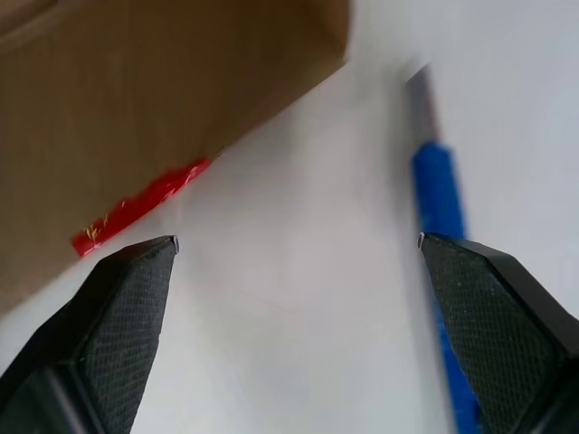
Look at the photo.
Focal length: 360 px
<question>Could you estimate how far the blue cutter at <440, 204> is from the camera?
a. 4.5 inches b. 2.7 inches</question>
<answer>a. 4.5 inches</answer>
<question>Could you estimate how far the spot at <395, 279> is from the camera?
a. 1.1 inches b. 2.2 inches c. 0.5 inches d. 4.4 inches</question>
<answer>d. 4.4 inches</answer>
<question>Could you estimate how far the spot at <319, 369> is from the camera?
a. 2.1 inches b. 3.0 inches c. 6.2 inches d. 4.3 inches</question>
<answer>d. 4.3 inches</answer>
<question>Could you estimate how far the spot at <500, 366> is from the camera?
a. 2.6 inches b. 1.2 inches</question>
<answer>a. 2.6 inches</answer>
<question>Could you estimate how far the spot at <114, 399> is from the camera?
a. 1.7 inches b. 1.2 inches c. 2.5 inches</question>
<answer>c. 2.5 inches</answer>
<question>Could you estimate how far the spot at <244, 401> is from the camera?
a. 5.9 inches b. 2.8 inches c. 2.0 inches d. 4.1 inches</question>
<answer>d. 4.1 inches</answer>
